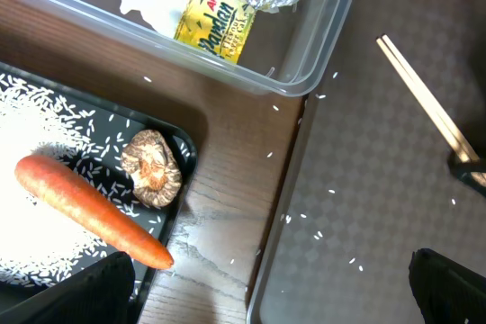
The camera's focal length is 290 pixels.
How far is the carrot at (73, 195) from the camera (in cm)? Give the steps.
True span ≈ 13.2 cm
Edge pixels: (19, 161), (173, 259)
Apparent span = √((173 - 19)² + (259 - 161)²) = 183 px
Distance from the camera = focal length × true span / apparent span = 290 × 13.2 / 183 = 20.9 cm
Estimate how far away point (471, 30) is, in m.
0.300
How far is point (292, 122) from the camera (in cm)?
27.6
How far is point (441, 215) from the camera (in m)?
0.316
